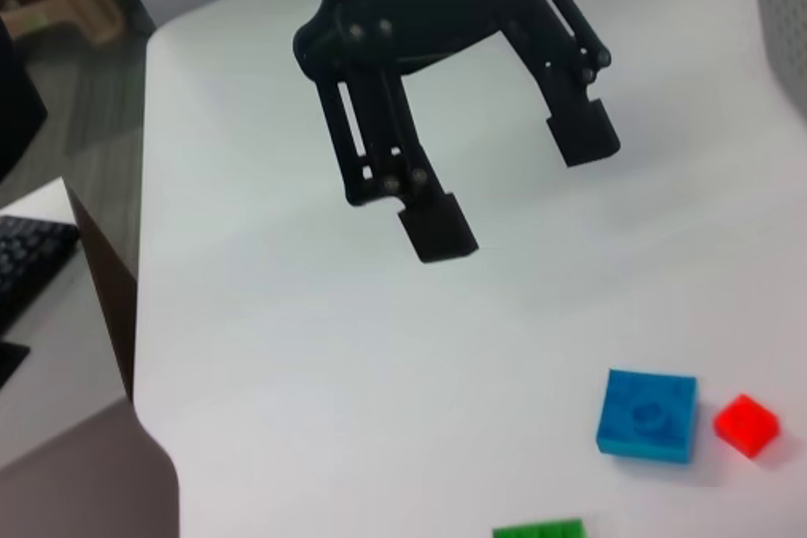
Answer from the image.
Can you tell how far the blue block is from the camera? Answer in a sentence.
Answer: It's about 0.354 m away.
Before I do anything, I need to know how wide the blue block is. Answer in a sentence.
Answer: I'd say 0.033 m.
